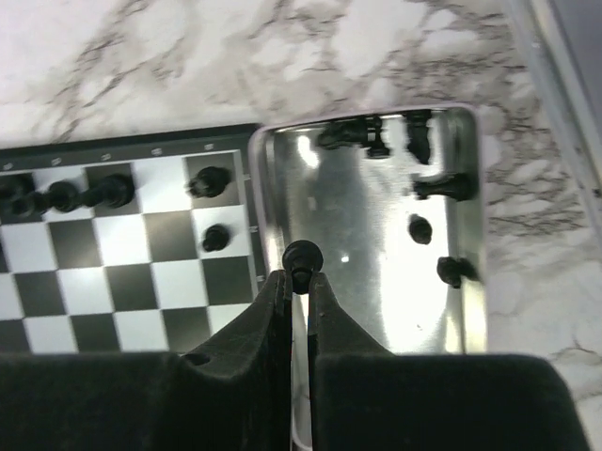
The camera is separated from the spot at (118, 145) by 24.6 cm.
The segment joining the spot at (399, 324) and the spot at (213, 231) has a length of 13.5 cm.
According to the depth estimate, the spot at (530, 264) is 25.6 cm from the camera.
